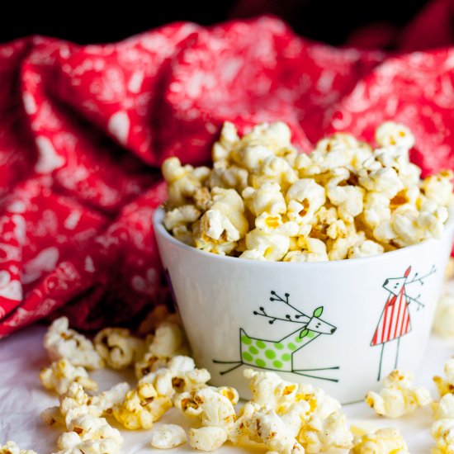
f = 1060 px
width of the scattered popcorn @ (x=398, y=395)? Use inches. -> About 0.9 inches
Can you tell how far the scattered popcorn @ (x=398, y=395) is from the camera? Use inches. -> About 15.9 inches
